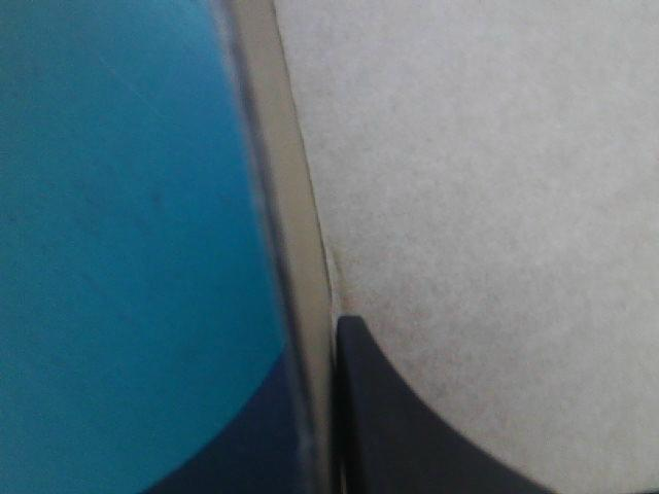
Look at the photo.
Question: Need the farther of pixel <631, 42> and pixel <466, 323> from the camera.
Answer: Pixel <466, 323>

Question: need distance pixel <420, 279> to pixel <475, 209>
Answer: 3.7 cm

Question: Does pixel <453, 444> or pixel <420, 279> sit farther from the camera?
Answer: Pixel <420, 279>

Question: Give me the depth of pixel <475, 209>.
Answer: 20.7 cm

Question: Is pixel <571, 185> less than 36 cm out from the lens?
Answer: Yes

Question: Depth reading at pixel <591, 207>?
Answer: 19.7 cm

